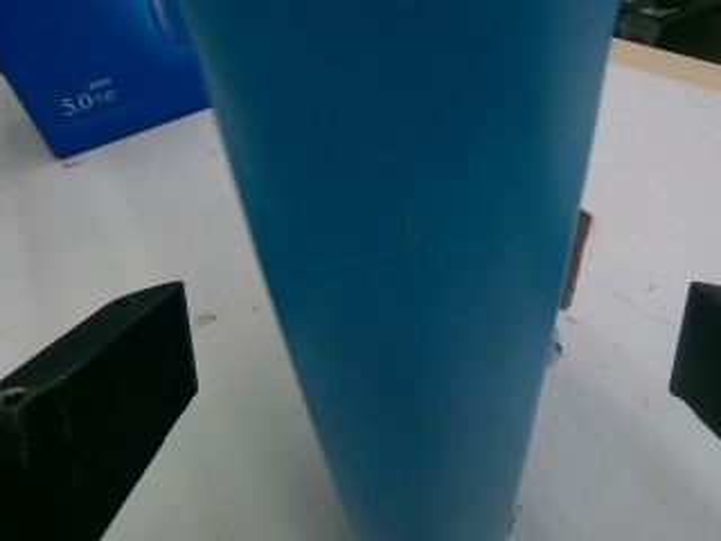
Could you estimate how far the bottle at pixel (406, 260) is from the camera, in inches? about 2.0 in
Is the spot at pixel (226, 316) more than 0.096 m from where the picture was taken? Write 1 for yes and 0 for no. 1
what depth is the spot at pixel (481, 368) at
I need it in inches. about 2.5 in
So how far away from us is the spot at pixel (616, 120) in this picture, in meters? about 0.294 m
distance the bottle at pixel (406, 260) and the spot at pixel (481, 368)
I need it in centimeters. about 2.1 cm
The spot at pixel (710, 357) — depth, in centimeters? about 8.3 cm
